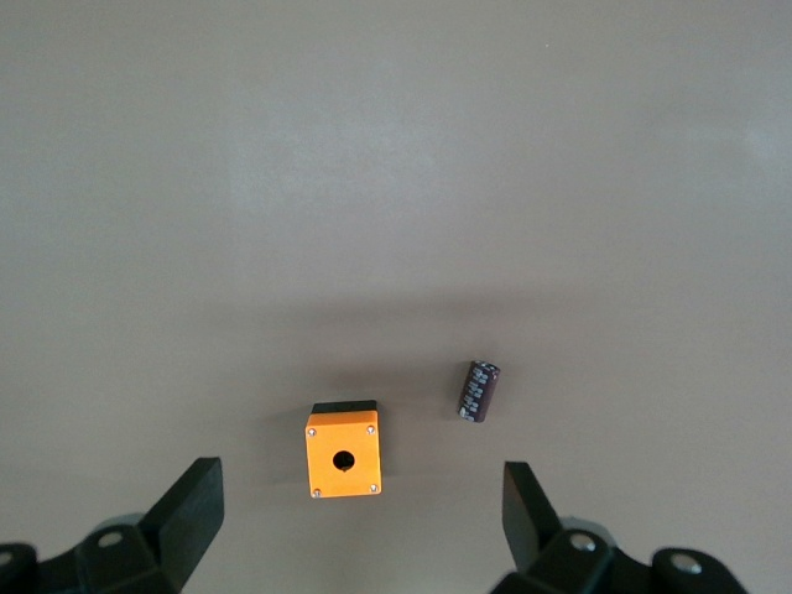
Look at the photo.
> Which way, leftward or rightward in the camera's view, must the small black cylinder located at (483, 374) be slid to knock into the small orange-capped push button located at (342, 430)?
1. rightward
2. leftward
2. leftward
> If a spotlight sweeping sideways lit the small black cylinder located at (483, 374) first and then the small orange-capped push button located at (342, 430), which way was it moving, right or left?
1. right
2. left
2. left
